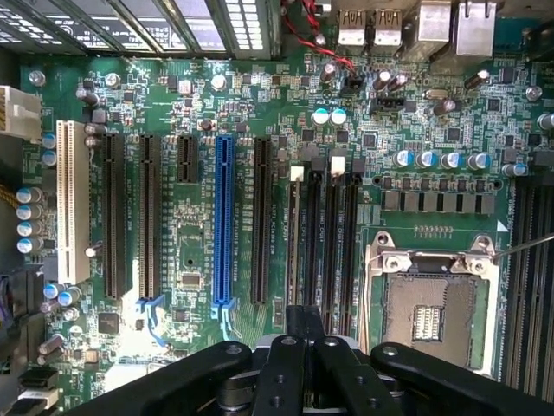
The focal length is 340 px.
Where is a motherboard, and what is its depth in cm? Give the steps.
Location: (202, 197)
Edge pixels: (20, 232), (515, 197)
Apparent span = sqrt((515 - 20)^2 + (232 - 197)^2) = 496 px
Actual span: about 27.2 cm
Distance = focal length * actual span / apparent span = 340 * 27.2 / 496 = 18.6 cm
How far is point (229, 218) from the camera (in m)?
0.184
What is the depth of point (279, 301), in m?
0.192
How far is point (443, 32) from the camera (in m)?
0.154
